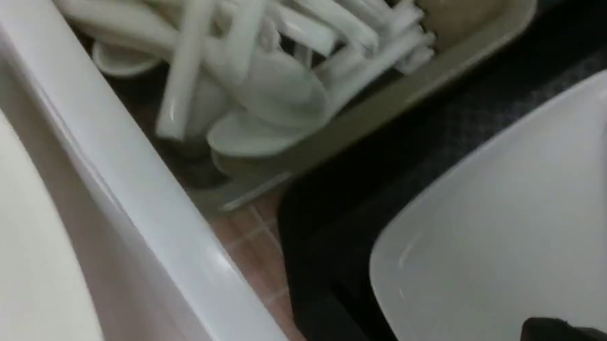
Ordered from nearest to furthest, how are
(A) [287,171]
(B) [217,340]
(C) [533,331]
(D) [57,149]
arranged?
(C) [533,331] → (B) [217,340] → (A) [287,171] → (D) [57,149]

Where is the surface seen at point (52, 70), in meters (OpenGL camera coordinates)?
(-0.085, 0.033, -0.216)

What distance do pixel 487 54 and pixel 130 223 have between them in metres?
0.191

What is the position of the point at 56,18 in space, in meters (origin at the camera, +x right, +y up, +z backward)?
(-0.088, 0.054, -0.230)

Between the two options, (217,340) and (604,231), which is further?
(604,231)

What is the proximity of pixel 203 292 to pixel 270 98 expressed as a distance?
0.157 metres

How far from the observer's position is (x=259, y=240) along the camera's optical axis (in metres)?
0.346

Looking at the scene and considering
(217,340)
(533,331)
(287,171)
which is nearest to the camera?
(533,331)

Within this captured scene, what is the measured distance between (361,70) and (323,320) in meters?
0.143

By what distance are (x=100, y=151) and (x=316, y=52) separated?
0.591ft

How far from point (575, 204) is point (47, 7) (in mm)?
294

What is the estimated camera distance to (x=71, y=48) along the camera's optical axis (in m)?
0.223

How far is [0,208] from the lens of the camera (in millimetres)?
329

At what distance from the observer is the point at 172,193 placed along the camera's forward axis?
205 millimetres

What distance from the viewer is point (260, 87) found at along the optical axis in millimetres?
328

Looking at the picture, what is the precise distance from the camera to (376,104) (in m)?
0.288

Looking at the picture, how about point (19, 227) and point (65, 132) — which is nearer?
point (65, 132)

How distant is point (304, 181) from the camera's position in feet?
1.166

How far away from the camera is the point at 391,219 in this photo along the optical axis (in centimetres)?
35.2

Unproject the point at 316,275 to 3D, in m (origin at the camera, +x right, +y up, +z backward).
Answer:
(0.007, -0.056, -0.326)

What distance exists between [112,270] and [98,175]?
142 mm

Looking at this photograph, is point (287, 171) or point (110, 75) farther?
point (110, 75)

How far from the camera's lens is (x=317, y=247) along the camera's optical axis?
34.5 centimetres
